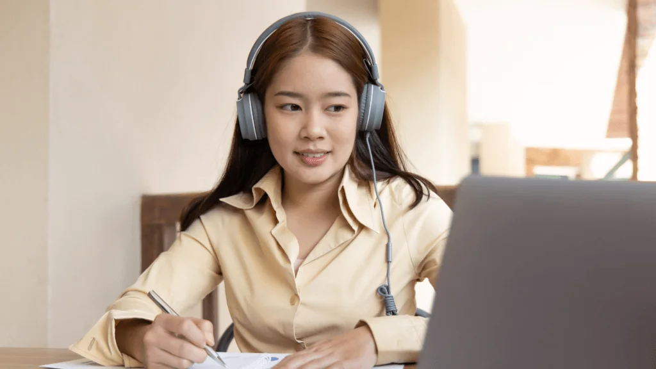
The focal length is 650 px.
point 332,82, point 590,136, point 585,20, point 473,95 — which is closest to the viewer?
point 332,82

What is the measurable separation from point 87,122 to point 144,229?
42 cm

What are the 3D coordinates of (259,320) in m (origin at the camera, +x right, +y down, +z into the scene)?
(-0.13, 0.26, 1.23)

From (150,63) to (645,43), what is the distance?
2.25m

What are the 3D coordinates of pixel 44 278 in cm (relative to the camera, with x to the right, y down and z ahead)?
(-70, 23, 159)

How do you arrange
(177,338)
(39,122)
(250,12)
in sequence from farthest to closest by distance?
(250,12), (39,122), (177,338)

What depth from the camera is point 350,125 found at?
48.9 inches

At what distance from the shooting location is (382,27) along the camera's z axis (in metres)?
5.40

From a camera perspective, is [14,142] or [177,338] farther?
[14,142]

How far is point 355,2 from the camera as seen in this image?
17.8 ft

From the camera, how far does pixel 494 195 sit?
460 mm

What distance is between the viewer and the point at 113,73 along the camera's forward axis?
1.82 m

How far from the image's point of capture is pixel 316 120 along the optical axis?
121 centimetres

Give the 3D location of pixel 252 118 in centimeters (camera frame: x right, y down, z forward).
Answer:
(-15, -13, 128)

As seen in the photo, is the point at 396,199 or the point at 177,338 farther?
the point at 396,199

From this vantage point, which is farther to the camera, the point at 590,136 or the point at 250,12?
the point at 590,136

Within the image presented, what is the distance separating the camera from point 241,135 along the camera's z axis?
4.53ft

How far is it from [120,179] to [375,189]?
2.98 ft

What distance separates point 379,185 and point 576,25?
592 cm

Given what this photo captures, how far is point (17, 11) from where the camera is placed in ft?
5.16

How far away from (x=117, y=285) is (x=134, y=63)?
0.66 metres

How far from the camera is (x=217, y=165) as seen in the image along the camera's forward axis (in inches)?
97.3

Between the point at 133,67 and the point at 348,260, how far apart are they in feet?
3.42
